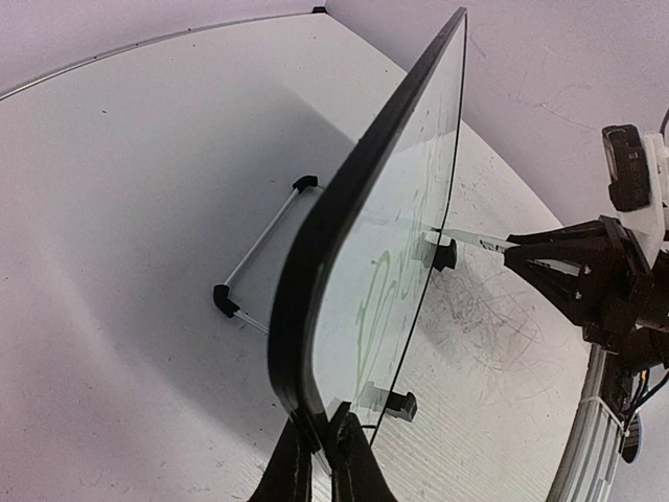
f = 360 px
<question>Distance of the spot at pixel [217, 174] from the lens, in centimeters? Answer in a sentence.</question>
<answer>Along the camera's viewing axis, the spot at pixel [217, 174] is 30.8 cm out.</answer>
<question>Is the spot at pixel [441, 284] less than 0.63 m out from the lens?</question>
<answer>Yes.</answer>
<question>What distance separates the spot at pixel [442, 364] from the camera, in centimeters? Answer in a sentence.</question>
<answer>The estimated depth of the spot at pixel [442, 364] from the camera is 29.5 cm.</answer>
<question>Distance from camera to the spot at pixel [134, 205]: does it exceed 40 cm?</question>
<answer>No.</answer>
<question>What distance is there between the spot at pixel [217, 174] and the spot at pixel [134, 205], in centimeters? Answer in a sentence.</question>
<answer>The straight-line distance between the spot at pixel [217, 174] and the spot at pixel [134, 205] is 8.1 cm.</answer>
